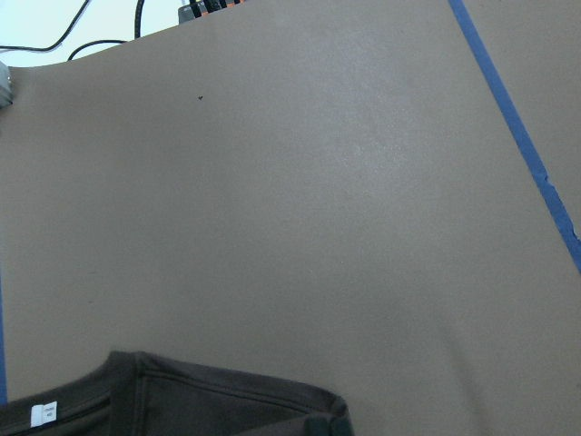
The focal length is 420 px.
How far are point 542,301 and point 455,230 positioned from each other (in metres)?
0.067

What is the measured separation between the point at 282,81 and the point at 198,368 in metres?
0.223

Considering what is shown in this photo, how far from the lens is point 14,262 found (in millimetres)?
321

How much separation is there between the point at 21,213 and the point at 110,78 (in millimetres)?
133

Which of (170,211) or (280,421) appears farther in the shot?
(170,211)

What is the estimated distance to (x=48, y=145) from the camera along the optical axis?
34.8 centimetres

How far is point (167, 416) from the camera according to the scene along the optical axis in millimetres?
269

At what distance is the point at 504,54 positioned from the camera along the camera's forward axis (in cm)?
31.5

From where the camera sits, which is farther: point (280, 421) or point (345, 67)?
point (345, 67)

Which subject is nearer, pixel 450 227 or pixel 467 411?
pixel 467 411

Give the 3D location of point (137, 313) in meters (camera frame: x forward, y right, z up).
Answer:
(0.295, -0.108, -0.068)

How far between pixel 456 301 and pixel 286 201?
0.434ft

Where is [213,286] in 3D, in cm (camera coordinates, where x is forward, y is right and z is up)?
(29.3, -5.4, -4.9)

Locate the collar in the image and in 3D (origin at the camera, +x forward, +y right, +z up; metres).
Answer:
[123, 400], at (0.276, -0.110, -0.121)

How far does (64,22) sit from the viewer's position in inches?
20.75

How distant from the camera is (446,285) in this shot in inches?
10.71

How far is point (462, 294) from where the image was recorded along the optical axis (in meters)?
0.269

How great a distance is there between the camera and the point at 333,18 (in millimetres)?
347
